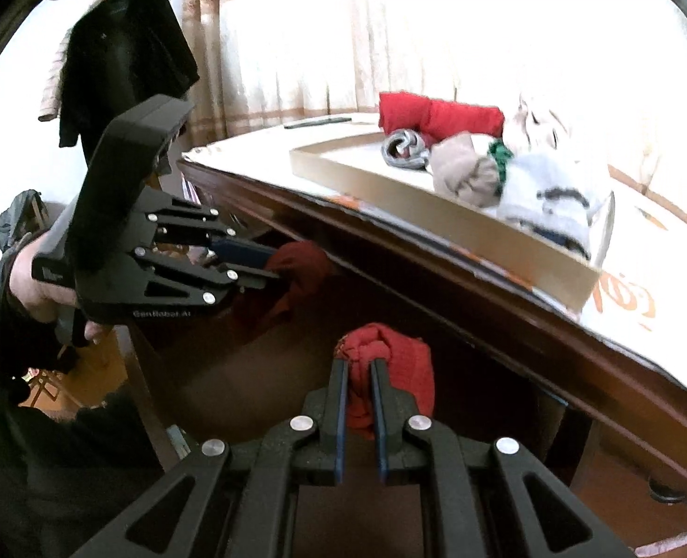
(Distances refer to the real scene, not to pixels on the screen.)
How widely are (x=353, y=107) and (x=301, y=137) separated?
450 mm

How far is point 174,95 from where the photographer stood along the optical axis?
34.66 inches

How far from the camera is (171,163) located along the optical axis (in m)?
1.341

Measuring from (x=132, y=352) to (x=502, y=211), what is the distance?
31.6cm

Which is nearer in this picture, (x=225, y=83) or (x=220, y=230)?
(x=220, y=230)

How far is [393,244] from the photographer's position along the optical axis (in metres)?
0.191

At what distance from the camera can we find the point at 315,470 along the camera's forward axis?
0.203 feet

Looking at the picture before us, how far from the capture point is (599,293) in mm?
130

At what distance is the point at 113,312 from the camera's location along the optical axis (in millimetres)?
108

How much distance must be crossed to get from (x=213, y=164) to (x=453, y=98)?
1.898 ft

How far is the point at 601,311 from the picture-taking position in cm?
11.8

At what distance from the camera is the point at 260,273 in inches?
7.22

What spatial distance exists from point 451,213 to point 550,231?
2.51 inches

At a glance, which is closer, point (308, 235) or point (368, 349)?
point (368, 349)

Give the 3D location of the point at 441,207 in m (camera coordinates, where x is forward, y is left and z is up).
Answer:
(0.169, -0.061, 0.046)

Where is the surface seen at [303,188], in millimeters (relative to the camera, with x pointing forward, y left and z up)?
(261, 38, 86)

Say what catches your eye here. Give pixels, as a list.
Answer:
- black garment (123,60)

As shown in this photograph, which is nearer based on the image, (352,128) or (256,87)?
(352,128)
